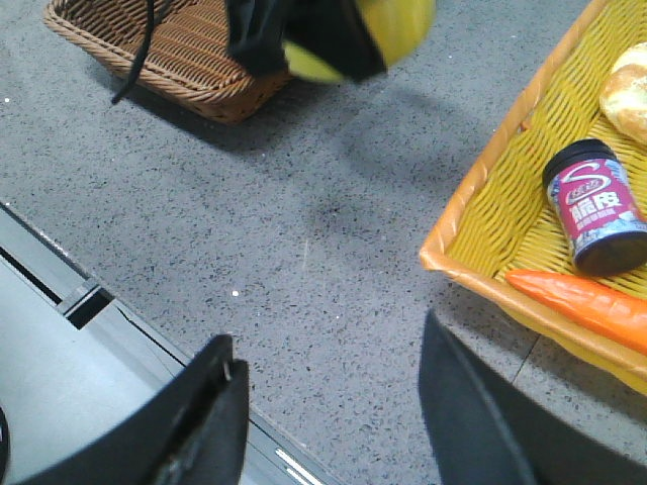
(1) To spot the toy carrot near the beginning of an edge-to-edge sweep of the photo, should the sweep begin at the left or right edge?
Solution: right
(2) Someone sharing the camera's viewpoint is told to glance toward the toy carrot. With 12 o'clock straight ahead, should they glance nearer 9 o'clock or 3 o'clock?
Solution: 3 o'clock
